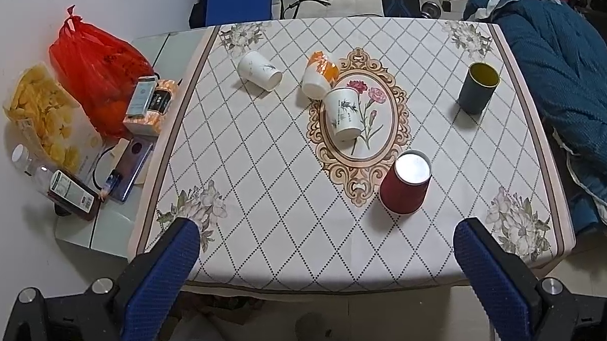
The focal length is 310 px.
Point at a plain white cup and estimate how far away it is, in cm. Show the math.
Pixel: (253, 68)
Endpoints: (241, 58), (275, 87)
Span in pixels = sqrt((275 - 241)^2 + (87 - 58)^2) = 45 px
Real span ≈ 10.2 cm
Depth = focal length * real span / span in pixels = 310 * 10.2 / 45 = 70.3 cm
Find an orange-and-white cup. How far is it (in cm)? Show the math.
Pixel: (321, 73)
Endpoints: (307, 96), (328, 59)
Span in pixels = sqrt((328 - 307)^2 + (96 - 59)^2) = 43 px
Real span ≈ 9.1 cm
Depth = focal length * real span / span in pixels = 310 * 9.1 / 43 = 65.6 cm
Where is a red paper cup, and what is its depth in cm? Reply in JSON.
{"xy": [403, 190], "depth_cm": 46.4}
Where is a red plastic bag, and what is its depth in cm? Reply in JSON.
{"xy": [95, 66], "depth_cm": 57.1}
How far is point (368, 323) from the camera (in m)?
0.99
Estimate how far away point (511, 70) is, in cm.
71.3
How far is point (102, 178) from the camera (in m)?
0.59
